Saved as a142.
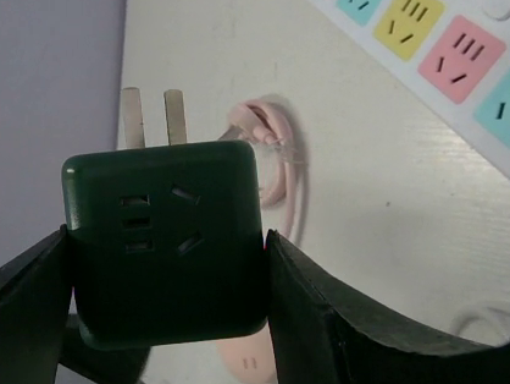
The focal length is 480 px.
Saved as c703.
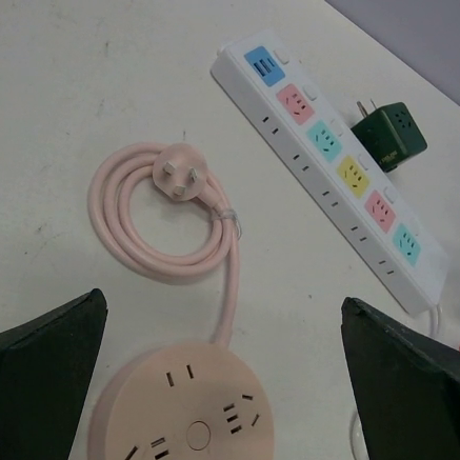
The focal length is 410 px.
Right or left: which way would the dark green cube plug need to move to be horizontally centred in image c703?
Left.
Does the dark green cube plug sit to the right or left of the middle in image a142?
Left.
